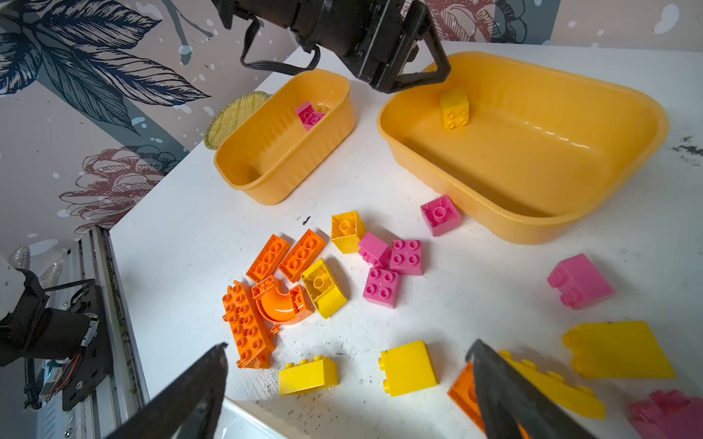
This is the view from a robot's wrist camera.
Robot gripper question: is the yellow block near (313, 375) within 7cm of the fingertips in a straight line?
No
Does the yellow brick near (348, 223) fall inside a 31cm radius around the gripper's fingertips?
Yes
